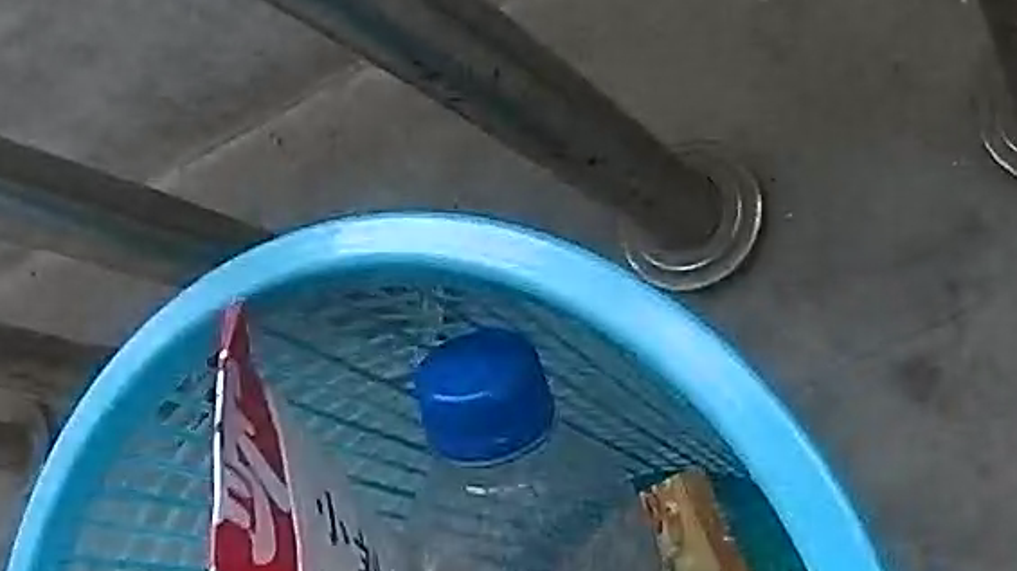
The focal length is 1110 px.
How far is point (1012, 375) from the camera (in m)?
0.35
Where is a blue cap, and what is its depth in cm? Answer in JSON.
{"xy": [483, 395], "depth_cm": 25.0}
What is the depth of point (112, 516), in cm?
29.8
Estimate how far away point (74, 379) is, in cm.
53.8
